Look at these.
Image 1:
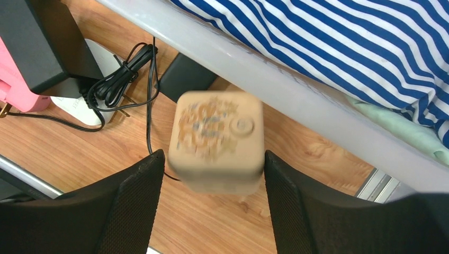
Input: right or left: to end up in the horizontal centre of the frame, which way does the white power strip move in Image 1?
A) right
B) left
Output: A
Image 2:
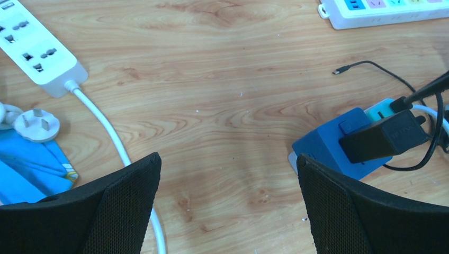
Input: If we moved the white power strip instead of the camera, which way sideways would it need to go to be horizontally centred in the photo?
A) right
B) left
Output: A
